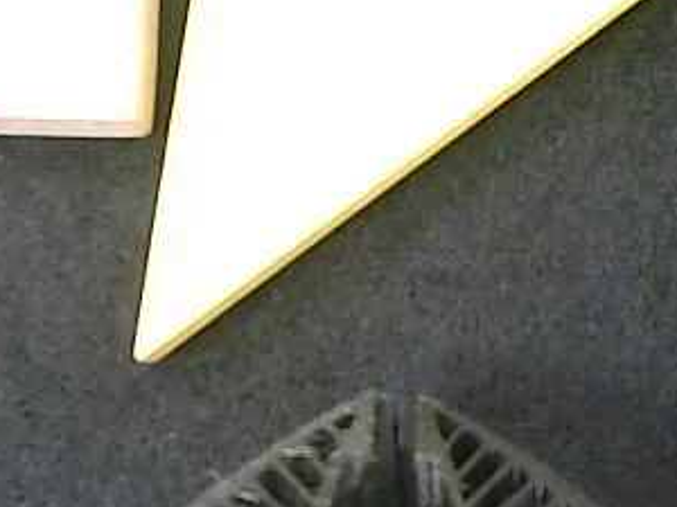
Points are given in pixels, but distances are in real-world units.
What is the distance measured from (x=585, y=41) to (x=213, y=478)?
0.078m

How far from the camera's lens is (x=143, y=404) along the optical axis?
0.137 m

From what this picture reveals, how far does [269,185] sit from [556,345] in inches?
1.72

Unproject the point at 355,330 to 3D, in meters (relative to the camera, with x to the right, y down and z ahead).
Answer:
(0.002, 0.010, 0.137)

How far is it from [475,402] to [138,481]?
0.045m

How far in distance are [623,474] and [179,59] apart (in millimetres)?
82

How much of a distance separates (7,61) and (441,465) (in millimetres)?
77

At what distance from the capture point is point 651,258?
0.448 ft

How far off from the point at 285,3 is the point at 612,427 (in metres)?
0.071

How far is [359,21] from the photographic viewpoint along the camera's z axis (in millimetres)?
137

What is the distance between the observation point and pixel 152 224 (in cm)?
14.1

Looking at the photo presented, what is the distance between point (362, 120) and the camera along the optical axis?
0.441 ft

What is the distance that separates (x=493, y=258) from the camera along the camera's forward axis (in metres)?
0.138

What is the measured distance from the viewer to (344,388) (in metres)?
0.137

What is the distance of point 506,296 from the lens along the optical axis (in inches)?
5.40

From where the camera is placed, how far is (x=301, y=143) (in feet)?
0.440

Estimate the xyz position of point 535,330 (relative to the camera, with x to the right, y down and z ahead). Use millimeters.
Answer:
(27, 10, 136)

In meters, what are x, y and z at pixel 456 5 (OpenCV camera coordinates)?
(0.016, -0.033, 0.136)
